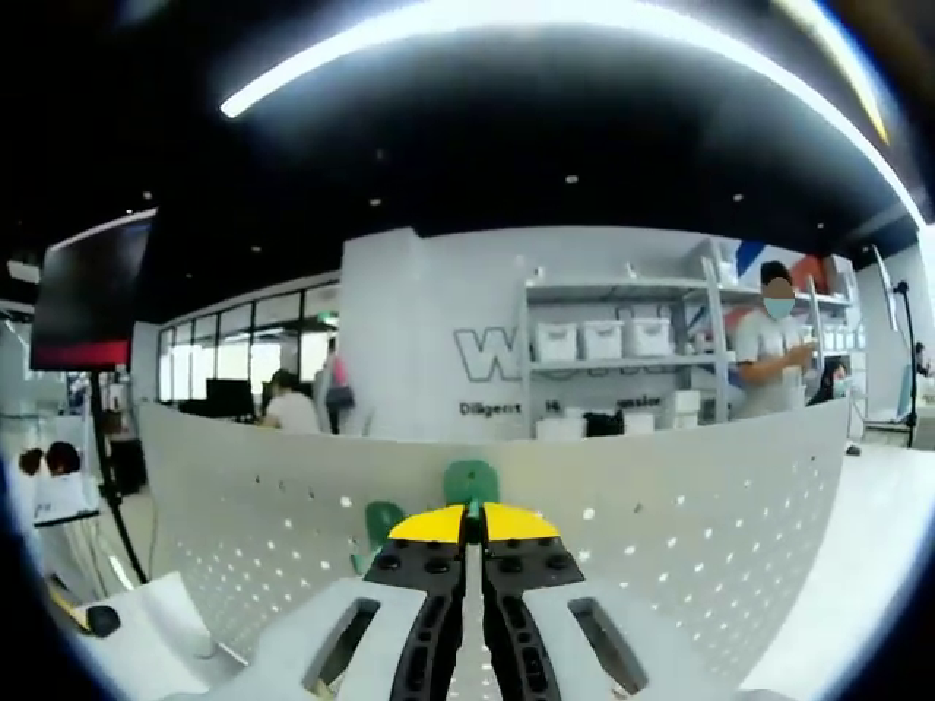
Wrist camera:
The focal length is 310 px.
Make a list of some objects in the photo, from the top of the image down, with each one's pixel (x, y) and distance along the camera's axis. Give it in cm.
- grey metal shelf: [636, 289]; 207.8 cm
- white storage bin: [643, 338]; 183.3 cm
- white storage bin: [602, 341]; 193.4 cm
- white storage bin: [555, 342]; 198.0 cm
- grey metal shelf: [700, 359]; 179.0 cm
- black computer monitor: [225, 397]; 208.8 cm
- white box: [688, 400]; 189.7 cm
- white box: [639, 422]; 195.0 cm
- white storage bin: [548, 428]; 205.6 cm
- green object: [472, 484]; 13.4 cm
- green object: [382, 517]; 14.6 cm

